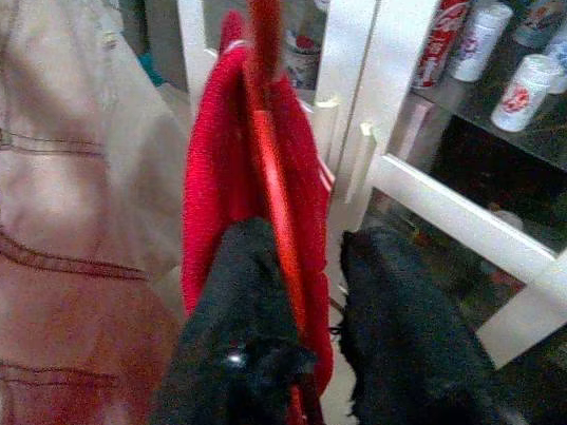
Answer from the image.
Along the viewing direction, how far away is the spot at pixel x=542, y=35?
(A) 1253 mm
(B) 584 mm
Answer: B
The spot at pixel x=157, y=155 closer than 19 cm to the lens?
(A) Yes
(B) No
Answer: B
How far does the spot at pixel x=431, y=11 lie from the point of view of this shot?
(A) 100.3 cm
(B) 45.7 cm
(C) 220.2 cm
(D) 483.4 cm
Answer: B
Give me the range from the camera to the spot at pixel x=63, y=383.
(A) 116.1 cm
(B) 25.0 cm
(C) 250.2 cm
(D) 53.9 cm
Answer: B
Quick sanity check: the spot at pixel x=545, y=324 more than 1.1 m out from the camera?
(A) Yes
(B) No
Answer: B
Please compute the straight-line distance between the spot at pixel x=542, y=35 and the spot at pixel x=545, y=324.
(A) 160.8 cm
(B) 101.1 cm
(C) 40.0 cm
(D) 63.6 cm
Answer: C
